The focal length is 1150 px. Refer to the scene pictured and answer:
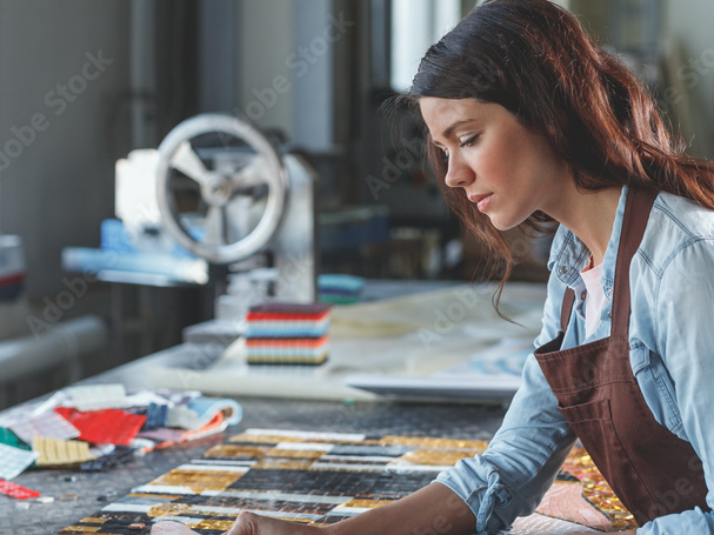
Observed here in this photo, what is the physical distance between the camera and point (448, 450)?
185cm

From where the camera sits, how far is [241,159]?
8.73ft

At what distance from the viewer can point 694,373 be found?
110 cm

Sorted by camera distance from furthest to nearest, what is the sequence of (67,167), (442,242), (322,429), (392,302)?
(442,242)
(67,167)
(392,302)
(322,429)

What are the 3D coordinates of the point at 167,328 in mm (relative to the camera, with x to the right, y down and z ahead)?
(-753, 243, 4561)

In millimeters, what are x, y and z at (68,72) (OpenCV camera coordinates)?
(-965, -653, 3878)

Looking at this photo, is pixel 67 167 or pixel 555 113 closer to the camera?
pixel 555 113

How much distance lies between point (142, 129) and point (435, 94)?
3.19 meters

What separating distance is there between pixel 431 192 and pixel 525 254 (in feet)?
14.6

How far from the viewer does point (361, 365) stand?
242cm

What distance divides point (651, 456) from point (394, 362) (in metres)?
1.23

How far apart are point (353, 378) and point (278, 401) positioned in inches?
6.2

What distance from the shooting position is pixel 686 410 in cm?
112

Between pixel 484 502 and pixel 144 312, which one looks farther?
pixel 144 312

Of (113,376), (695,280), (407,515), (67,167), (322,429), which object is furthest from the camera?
(67,167)

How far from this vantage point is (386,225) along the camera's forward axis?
5.21 m

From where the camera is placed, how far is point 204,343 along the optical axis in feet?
8.66

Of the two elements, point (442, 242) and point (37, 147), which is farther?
point (442, 242)

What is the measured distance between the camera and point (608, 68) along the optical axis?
1293 millimetres

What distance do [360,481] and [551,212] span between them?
0.57m

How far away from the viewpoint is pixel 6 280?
128 inches

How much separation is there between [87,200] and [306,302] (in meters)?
1.68

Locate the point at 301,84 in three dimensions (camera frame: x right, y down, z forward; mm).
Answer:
(-228, -756, 4778)
